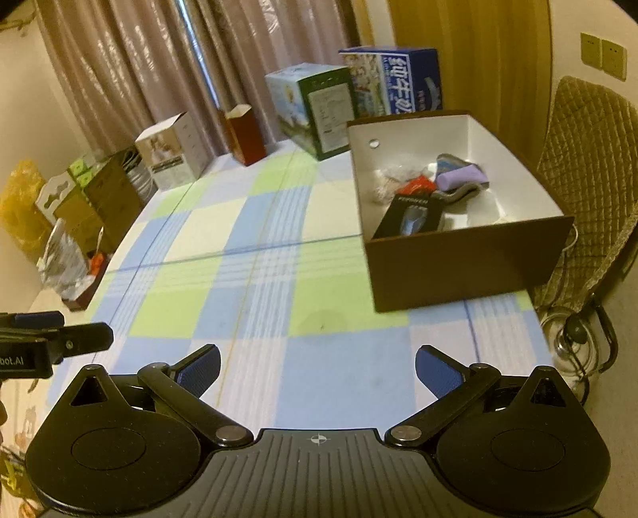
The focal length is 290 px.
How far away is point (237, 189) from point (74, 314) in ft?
3.241

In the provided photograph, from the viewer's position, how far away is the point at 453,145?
50.5 cm

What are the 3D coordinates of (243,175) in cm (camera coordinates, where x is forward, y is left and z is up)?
(69.5, 18.5, 25.0)

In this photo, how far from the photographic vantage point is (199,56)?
1.134 meters

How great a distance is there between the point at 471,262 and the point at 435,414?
0.261 m

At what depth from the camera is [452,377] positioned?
0.298ft

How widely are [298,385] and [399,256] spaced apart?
0.571ft

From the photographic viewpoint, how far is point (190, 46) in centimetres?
107.7

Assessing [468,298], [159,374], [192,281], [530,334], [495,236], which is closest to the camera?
[159,374]

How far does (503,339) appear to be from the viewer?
0.937 feet

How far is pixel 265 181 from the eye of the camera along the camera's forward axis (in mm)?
642

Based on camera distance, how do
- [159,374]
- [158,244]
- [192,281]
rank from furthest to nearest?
[158,244] → [192,281] → [159,374]

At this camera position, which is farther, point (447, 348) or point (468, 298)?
point (468, 298)

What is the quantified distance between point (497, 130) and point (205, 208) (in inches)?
33.33

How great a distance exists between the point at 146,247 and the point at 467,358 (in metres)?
0.645

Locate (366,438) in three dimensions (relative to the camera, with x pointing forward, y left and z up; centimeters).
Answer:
(5.7, -1.0, -3.5)

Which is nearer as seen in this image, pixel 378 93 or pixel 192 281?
pixel 192 281

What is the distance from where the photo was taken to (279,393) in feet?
1.021

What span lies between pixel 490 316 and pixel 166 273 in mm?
530

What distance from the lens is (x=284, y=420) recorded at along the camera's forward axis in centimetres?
28.9

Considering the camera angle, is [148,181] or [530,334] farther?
[148,181]

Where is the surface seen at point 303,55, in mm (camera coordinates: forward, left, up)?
(1192, 75, 1104)

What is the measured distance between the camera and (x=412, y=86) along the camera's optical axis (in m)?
0.500
